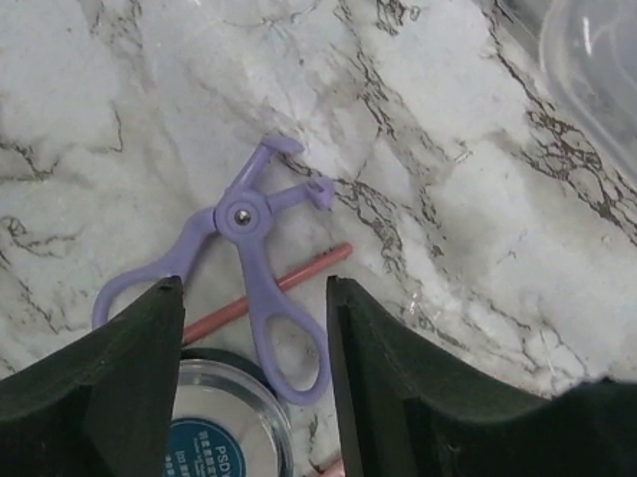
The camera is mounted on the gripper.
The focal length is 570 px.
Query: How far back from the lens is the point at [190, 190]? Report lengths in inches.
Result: 7.7 in
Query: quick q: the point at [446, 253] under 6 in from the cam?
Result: nope
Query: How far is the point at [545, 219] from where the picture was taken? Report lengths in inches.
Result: 8.1 in
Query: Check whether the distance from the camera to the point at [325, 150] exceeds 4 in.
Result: yep
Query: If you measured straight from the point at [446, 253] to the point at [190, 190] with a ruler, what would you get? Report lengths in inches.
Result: 3.7 in
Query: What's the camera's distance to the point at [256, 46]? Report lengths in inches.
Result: 7.6 in
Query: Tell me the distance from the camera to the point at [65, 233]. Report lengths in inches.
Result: 7.7 in
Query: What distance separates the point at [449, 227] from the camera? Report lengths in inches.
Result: 8.0 in
